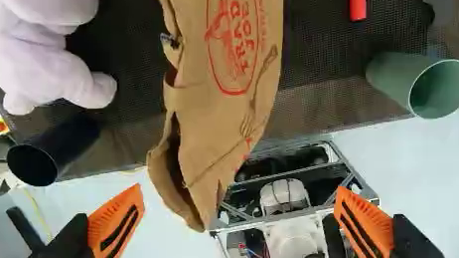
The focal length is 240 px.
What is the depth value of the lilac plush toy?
Depth: 0.311 m.
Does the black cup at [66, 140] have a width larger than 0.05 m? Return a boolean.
True
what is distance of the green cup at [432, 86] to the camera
About 0.397 m.
